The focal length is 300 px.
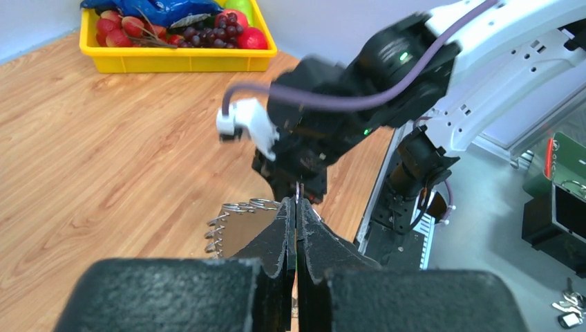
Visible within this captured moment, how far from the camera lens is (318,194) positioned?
36.6cm

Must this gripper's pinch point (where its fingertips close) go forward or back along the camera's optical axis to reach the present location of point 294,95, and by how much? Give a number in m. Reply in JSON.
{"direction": "forward", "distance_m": 0.097}

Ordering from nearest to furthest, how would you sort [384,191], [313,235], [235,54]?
1. [313,235]
2. [384,191]
3. [235,54]

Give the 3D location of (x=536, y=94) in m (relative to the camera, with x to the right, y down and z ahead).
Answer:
(0.522, -0.163, 0.648)

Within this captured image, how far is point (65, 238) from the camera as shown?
400mm

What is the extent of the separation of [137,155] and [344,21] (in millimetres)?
560

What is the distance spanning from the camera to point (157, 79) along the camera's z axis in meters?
0.61

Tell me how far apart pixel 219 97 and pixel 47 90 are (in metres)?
0.30

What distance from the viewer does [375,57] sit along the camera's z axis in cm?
24.5

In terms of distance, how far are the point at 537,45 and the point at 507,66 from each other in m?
0.04

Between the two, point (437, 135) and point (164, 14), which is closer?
point (437, 135)

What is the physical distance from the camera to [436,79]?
261 millimetres

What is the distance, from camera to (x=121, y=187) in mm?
460

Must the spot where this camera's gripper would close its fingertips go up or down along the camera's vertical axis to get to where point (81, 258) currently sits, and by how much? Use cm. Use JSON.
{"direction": "down", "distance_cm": 10.1}

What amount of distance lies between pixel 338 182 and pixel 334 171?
0.96 inches

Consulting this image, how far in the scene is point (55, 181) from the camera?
1.445 ft

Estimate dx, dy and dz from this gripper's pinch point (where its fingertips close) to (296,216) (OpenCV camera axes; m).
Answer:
(0.001, 0.001, -0.030)

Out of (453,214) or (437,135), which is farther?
(453,214)

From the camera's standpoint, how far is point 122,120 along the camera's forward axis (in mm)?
531

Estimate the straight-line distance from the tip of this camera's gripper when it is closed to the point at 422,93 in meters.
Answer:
0.18

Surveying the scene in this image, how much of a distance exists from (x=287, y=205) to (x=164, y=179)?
1.361ft

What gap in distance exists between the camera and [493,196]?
0.65 meters

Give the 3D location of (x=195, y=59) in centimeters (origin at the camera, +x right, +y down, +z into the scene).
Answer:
(-21.1, -22.4, 61.2)

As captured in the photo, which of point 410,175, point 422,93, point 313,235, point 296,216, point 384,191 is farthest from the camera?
point 384,191

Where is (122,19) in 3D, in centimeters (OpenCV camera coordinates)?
(-34.9, -29.7, 58.6)

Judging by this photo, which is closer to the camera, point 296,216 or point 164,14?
point 296,216

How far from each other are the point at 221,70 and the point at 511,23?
1.780 feet
